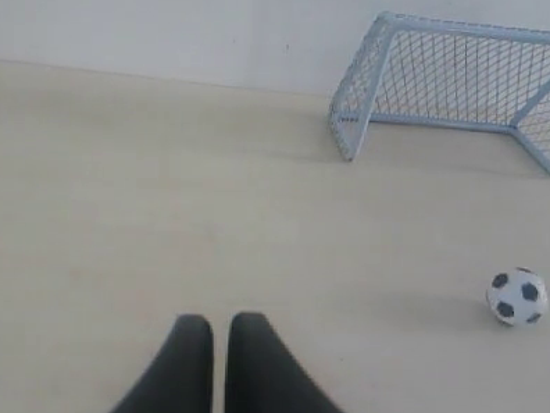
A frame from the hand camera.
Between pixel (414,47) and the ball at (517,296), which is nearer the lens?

The ball at (517,296)

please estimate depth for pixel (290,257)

46.7 cm

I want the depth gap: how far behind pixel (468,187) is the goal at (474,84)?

9.5 cm

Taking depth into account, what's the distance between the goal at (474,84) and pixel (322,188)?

23.3 cm

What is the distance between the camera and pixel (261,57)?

69.2 cm

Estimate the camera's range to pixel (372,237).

50.6 cm

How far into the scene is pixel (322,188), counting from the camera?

55.7 cm

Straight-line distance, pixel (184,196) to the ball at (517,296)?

23.7 cm

